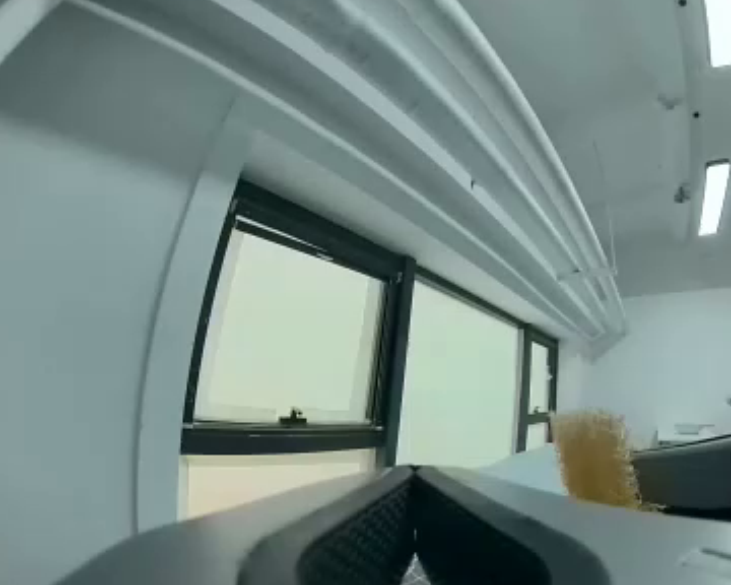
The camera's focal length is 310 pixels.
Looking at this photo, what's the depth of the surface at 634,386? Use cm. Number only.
283.6
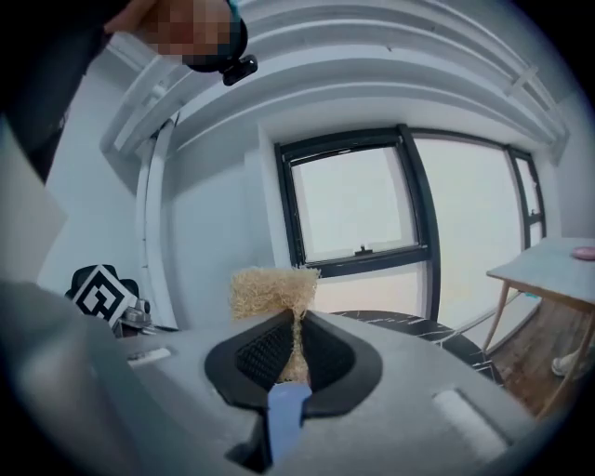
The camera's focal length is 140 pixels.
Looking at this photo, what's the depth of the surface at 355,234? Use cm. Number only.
89.2
